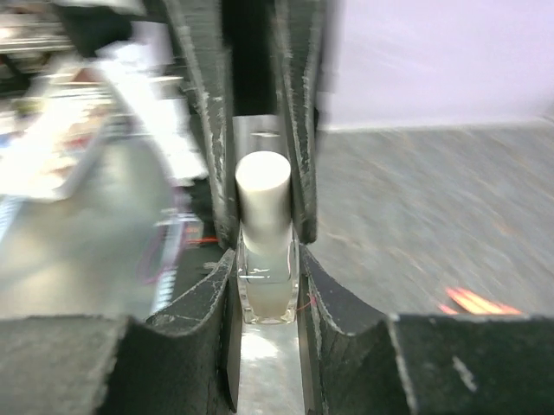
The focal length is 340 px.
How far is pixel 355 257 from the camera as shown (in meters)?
0.563

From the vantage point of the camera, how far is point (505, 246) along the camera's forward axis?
21.90 inches

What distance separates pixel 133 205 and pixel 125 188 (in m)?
0.051

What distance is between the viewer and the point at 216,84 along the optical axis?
0.313 ft

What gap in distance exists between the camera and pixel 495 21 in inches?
24.06

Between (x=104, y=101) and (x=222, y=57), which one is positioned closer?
(x=222, y=57)

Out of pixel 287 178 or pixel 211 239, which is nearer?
pixel 287 178

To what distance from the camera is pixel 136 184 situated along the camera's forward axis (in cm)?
68.8

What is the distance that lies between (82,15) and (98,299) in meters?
0.409

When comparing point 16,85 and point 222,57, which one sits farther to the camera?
point 16,85

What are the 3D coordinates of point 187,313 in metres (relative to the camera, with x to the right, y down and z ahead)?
(-0.022, 0.027, 0.085)

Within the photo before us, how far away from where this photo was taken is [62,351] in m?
0.034

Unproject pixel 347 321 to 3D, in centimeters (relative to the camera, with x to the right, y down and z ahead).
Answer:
(1.7, 2.7, 8.0)

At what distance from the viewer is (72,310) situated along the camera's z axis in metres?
0.535

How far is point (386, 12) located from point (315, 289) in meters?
0.652

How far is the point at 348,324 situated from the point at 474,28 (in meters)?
0.744

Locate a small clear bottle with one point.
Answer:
(265, 277)

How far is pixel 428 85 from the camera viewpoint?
718 mm
